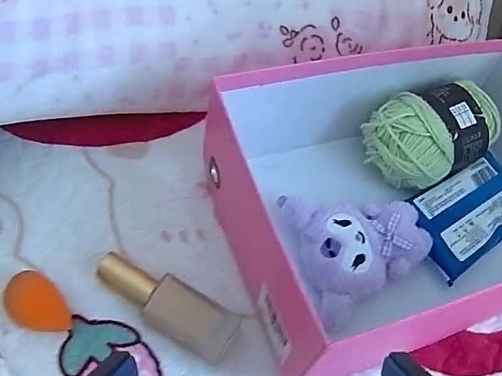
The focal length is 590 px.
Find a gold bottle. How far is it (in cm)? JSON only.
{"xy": [178, 308], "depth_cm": 40.2}
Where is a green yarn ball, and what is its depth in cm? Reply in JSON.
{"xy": [423, 131], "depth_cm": 45.1}
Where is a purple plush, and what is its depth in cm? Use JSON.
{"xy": [348, 245], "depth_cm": 42.6}
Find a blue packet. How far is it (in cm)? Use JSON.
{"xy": [478, 221], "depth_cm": 47.6}
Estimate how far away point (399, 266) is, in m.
0.435
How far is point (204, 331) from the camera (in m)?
0.399
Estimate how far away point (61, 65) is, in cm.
39.5
